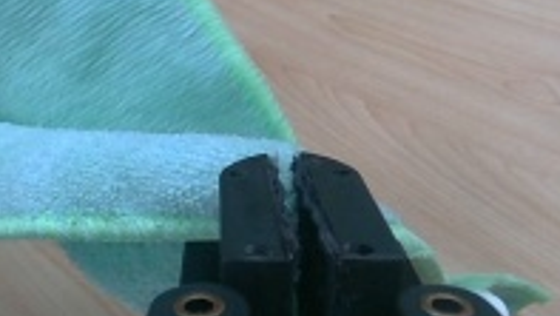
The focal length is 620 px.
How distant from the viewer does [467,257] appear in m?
0.274

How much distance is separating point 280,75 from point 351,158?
8.4 cm

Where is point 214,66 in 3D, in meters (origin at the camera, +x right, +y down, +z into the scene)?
(-0.017, -0.023, 0.157)

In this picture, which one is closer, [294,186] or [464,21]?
[294,186]

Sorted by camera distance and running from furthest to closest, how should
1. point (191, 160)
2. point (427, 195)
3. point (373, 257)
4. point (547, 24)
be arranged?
point (547, 24)
point (427, 195)
point (191, 160)
point (373, 257)

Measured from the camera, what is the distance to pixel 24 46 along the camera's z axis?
161 millimetres

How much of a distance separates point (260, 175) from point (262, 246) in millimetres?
31

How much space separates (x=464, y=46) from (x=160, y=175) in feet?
0.884

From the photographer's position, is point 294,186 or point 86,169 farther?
point 86,169

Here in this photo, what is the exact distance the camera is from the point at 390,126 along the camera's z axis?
335mm

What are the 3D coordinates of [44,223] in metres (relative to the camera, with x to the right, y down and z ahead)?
(-0.059, 0.016, 0.151)

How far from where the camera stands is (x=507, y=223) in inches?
11.13

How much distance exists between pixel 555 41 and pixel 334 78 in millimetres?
123

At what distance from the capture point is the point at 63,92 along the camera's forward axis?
16.5 centimetres

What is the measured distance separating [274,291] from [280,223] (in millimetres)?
12

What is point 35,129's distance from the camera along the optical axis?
0.168 m

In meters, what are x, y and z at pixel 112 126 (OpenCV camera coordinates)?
(-0.045, -0.008, 0.164)

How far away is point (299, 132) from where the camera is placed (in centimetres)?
34.7

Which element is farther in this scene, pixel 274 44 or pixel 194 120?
pixel 274 44

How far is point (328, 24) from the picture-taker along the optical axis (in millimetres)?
409

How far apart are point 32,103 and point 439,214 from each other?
0.194 m

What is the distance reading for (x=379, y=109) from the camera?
346mm

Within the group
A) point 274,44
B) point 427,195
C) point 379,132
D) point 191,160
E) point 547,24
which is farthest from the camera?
point 274,44
